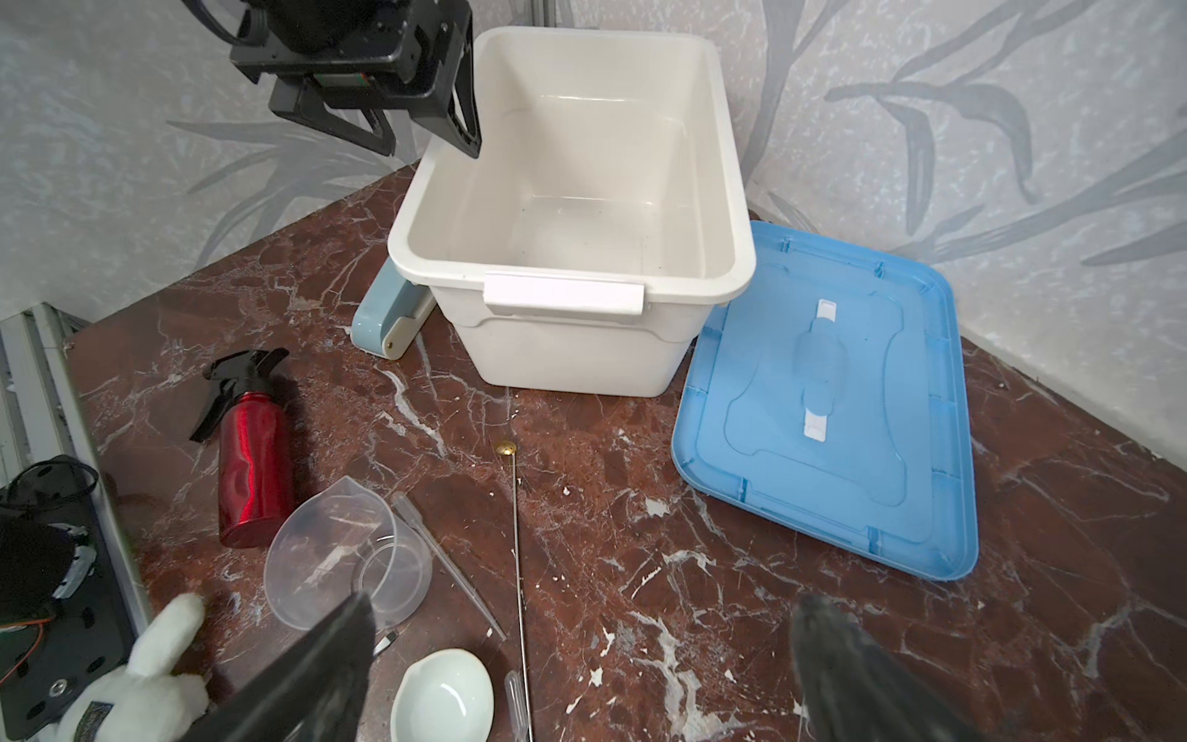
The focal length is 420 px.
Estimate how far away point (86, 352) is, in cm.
43.7
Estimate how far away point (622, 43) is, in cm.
41.7
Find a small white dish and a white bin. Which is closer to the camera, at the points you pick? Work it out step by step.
Small white dish: at (442, 709), depth ≈ 27.7 cm
White bin: at (578, 243), depth ≈ 51.2 cm
Comparison: 27.7 < 51.2
Closer to the camera: small white dish
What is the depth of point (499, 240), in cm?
47.8
